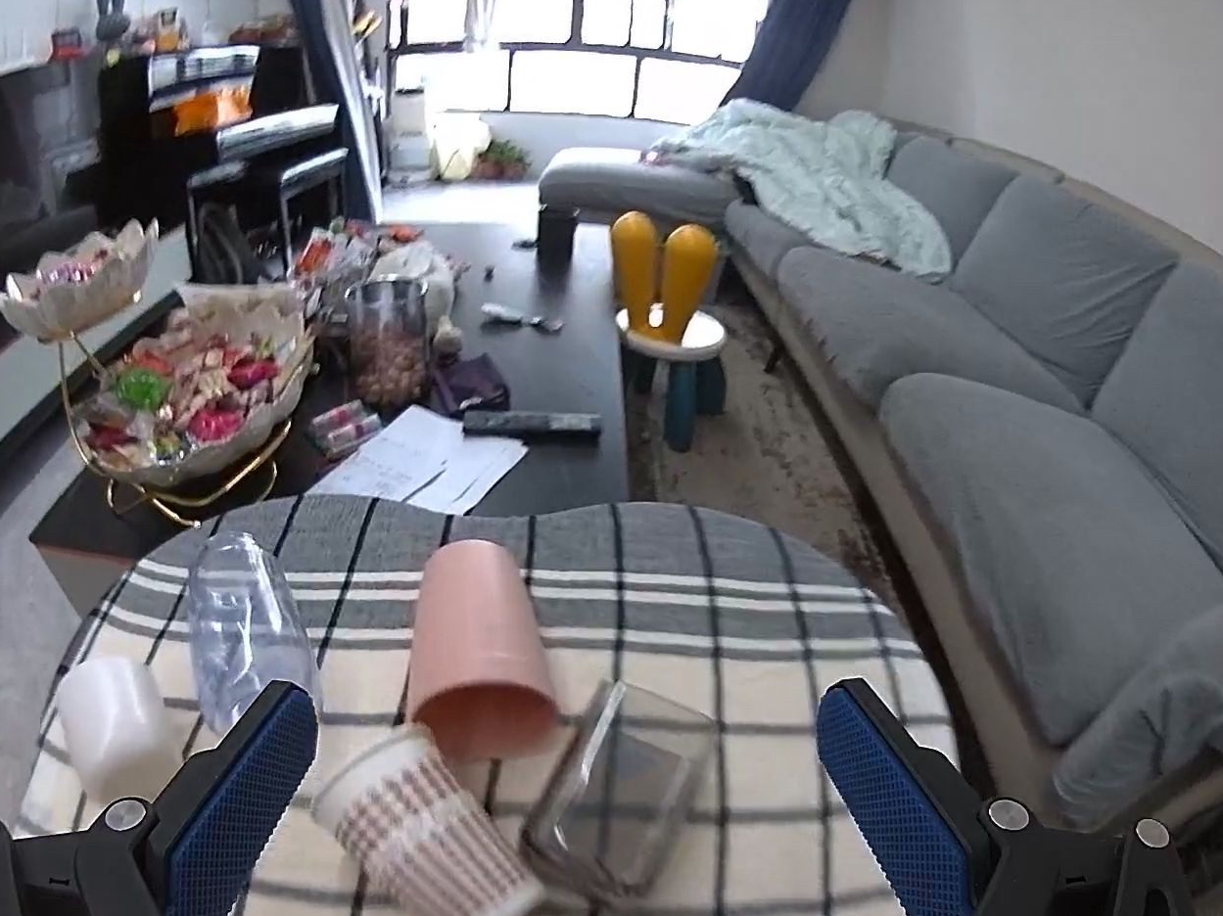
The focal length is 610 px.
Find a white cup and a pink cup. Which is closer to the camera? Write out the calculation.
White cup: at (113, 722), depth ≈ 22.6 cm
Pink cup: at (480, 649), depth ≈ 27.1 cm
Compare the depths: 22.6 < 27.1
Closer to the camera: white cup
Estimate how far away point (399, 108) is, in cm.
357.6
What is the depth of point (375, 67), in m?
3.29
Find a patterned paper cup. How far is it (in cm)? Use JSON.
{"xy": [431, 830], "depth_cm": 21.6}
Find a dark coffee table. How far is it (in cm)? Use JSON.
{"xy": [558, 389], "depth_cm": 77.0}
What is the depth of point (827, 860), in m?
0.26
